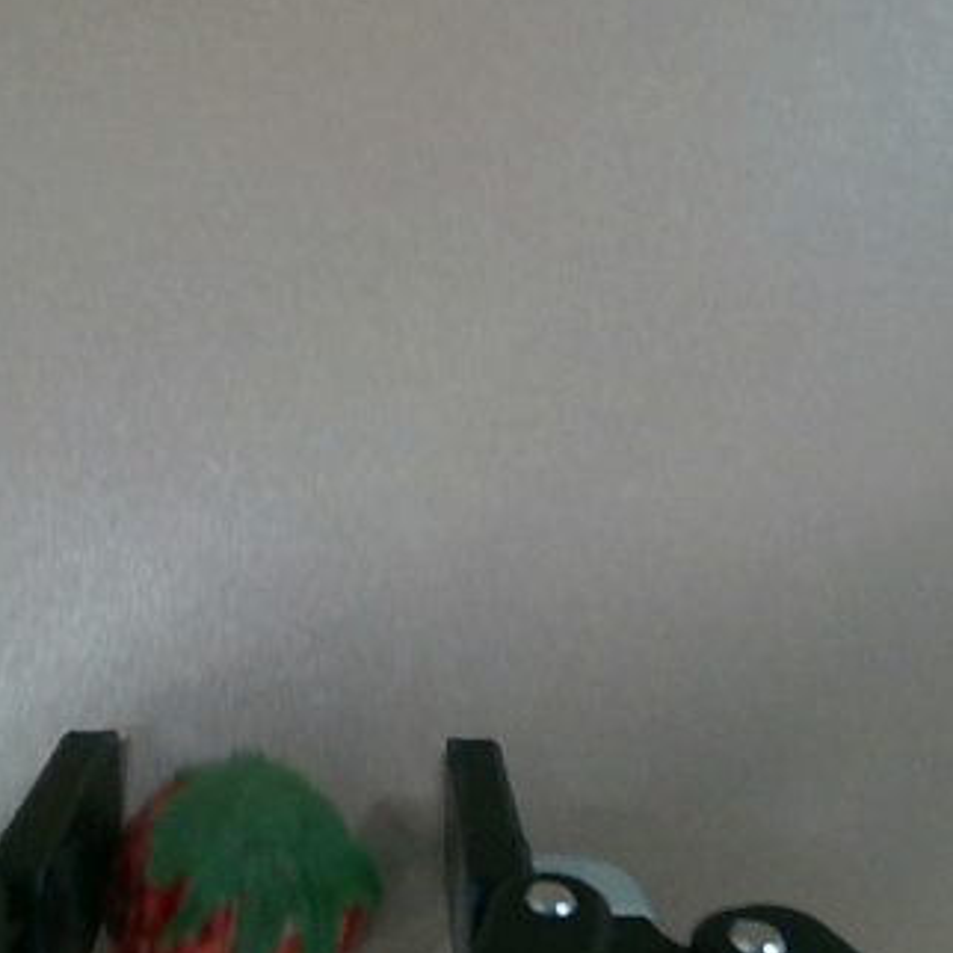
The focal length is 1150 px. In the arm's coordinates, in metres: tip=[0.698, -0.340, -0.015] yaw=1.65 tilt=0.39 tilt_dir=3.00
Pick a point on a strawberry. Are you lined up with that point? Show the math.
Strawberry: pixel (241, 901)
Where the gripper would land: (280, 801)
Error right in the image ≈ -0.005 m
Error up in the image ≈ -0.009 m
Image right, in the arm's axes = (cos(yaw), sin(yaw)) = (cos(1.65), sin(1.65)) = (-0.079, 0.997)
Image up, in the arm's axes = (-sin(yaw), cos(yaw)) = (-0.997, -0.079)
Move = error right × image right + error up × image up = -0.005 × (-0.079, 0.997) + (-0.009) × (-0.997, -0.079) = (0.009, -0.004) m
New position = tip + move = (0.698, -0.340) + (0.009, -0.004) = (0.707, -0.344) m
Distance to move = √(0.009² + (-0.004)²) = 0.010 m
Lined up (within 0.02 m)? 0.010 < 0.02, so yes
